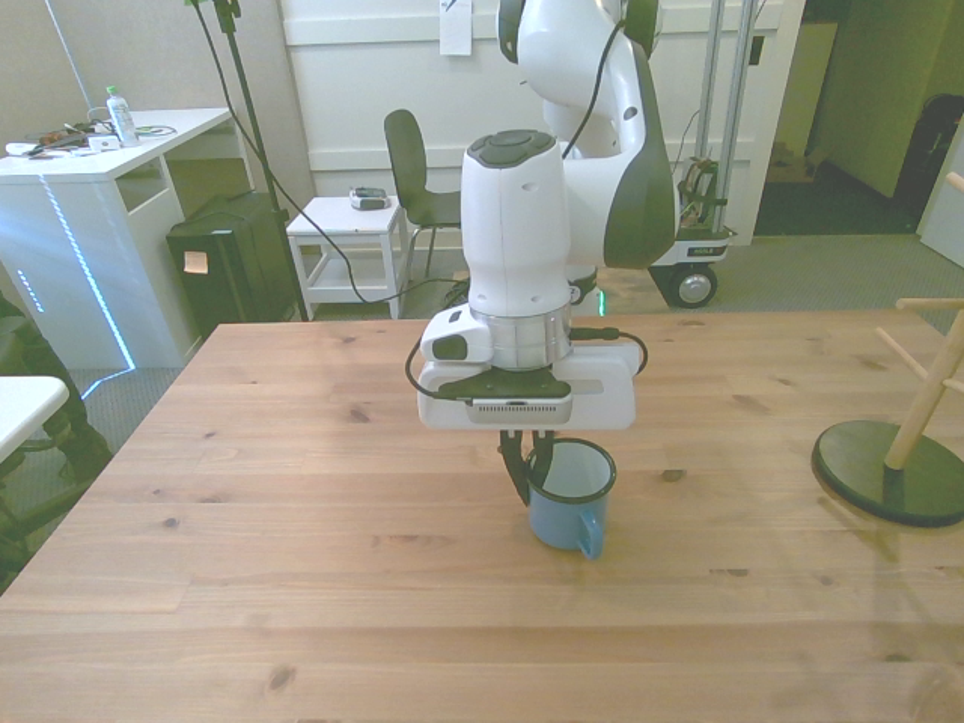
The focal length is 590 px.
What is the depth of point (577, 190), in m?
0.50
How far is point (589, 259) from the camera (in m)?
0.53
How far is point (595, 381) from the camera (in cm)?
51.8
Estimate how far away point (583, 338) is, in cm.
51.2
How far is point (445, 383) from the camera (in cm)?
54.2
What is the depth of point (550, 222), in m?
0.44
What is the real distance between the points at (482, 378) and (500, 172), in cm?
18.6
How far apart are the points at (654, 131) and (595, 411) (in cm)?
25.6
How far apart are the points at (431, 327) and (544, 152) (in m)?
0.18
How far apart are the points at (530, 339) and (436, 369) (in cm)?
9.5
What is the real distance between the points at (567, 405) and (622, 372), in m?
0.06
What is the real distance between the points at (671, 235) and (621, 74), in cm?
18.0
